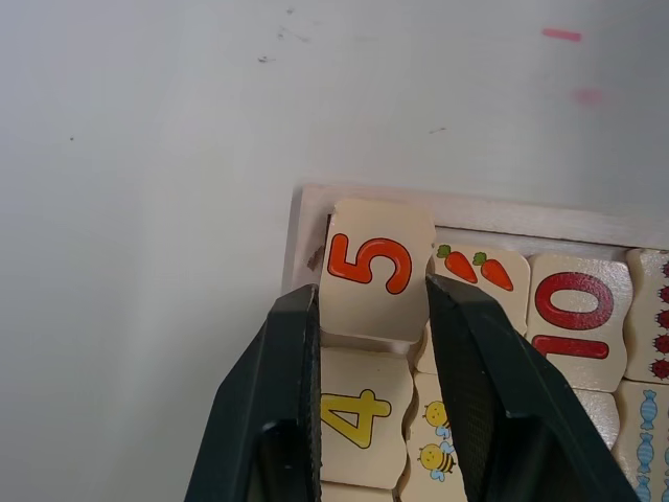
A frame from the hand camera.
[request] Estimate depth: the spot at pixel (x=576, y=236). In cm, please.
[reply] About 11.4 centimeters
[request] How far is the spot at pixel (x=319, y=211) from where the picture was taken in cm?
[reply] About 11.8 centimeters
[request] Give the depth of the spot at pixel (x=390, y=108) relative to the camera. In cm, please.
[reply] About 12.0 centimeters
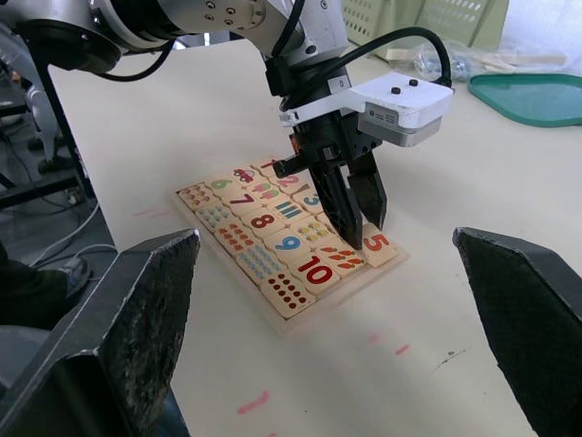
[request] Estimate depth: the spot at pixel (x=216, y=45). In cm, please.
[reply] About 76.1 centimeters
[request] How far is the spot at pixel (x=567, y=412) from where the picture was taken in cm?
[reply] About 6.3 centimeters
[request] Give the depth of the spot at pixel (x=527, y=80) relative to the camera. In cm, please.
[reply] About 61.9 centimeters
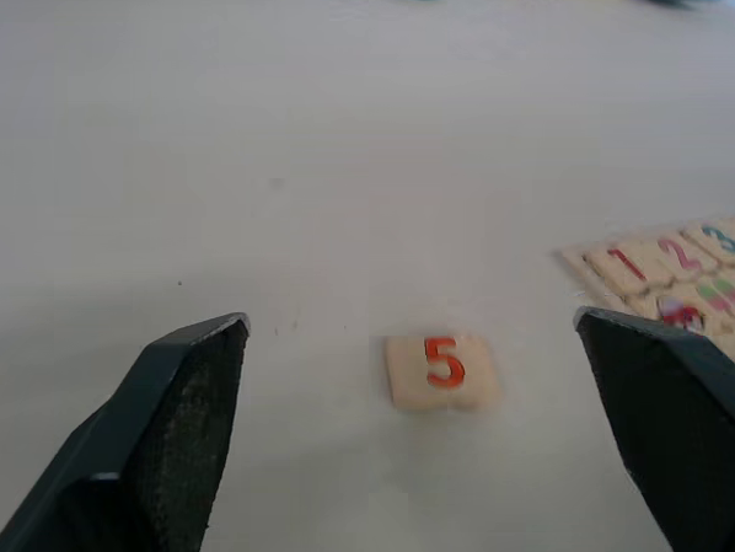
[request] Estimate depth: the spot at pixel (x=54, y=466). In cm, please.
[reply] About 5.6 centimeters
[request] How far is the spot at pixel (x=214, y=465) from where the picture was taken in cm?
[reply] About 7.9 centimeters
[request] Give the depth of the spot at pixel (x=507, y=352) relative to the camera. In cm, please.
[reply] About 17.9 centimeters
